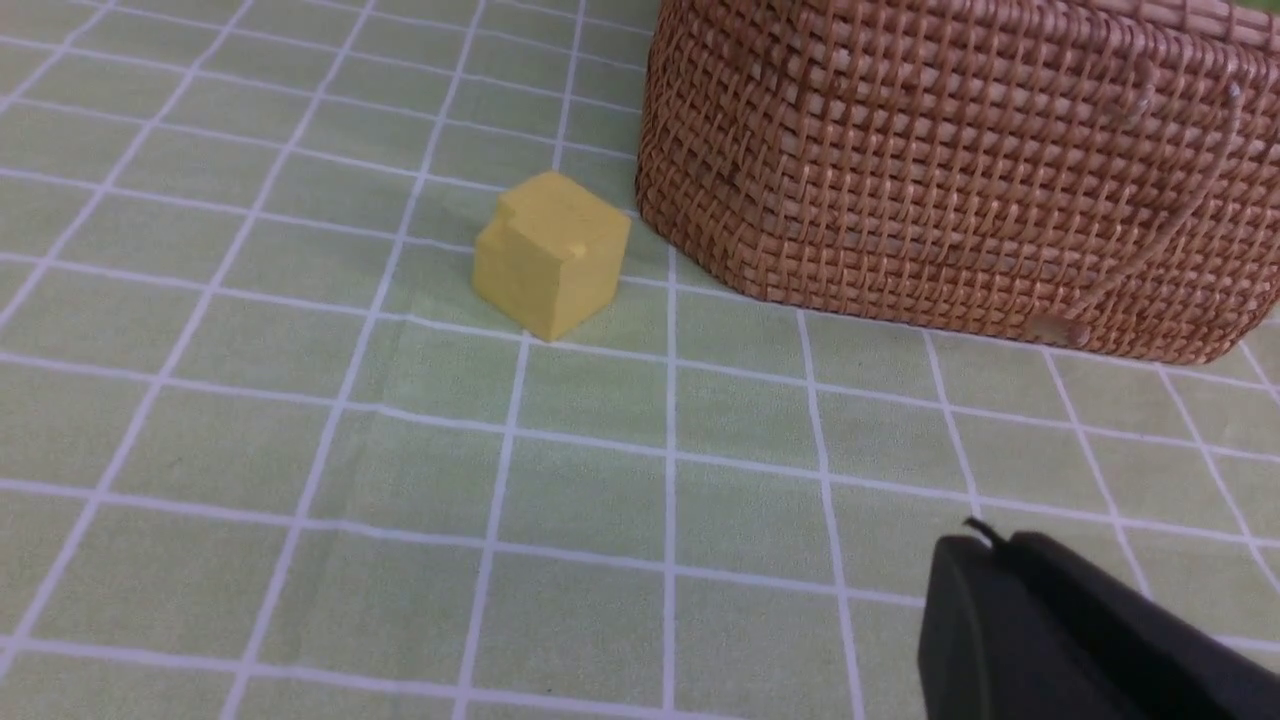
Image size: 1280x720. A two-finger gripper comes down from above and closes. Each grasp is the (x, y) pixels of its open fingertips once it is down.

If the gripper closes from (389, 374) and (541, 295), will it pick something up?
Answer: No

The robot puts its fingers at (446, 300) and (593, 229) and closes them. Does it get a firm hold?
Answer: Yes

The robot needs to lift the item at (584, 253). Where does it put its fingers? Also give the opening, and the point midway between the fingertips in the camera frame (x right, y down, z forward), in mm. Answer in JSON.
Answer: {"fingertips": [[462, 210], [611, 369]], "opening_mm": 85, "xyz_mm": [-36, -28, 288]}

